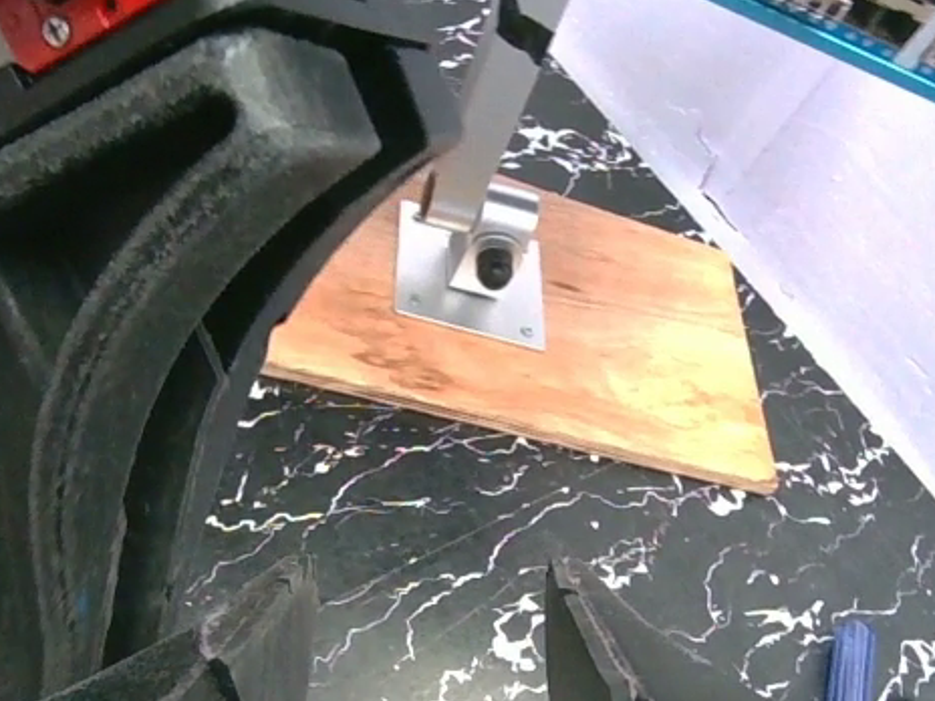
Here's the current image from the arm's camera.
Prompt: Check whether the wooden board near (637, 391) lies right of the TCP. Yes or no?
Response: Yes.

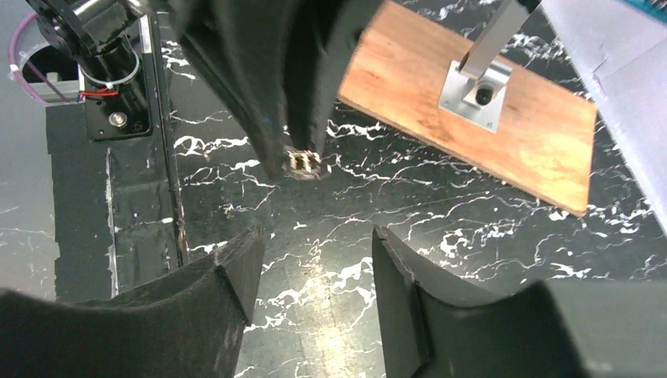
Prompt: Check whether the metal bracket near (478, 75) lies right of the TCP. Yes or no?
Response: Yes.

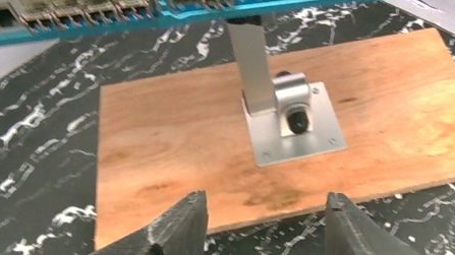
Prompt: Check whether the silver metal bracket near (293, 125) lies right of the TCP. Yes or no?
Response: Yes.

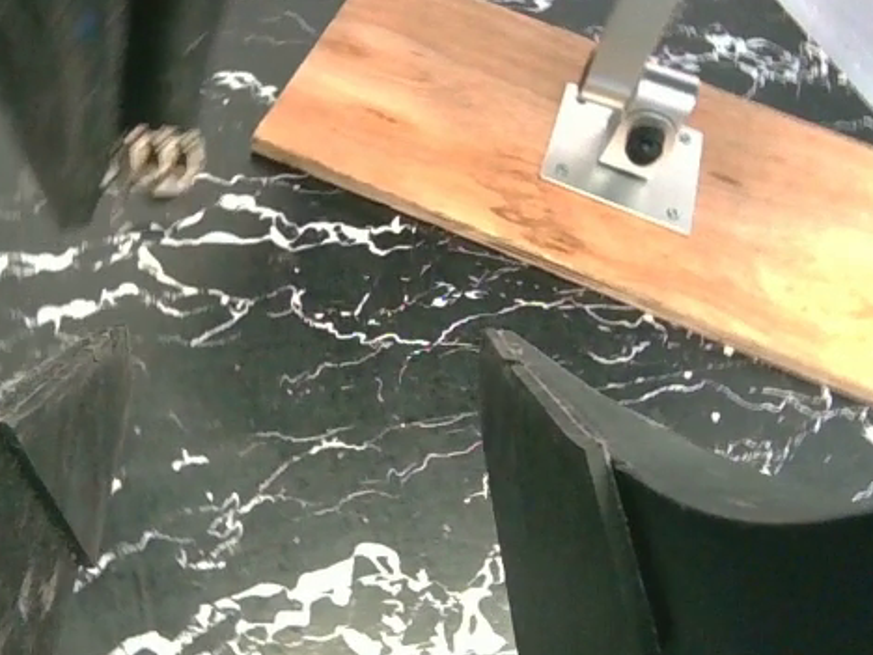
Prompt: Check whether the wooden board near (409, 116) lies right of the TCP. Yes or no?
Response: Yes.

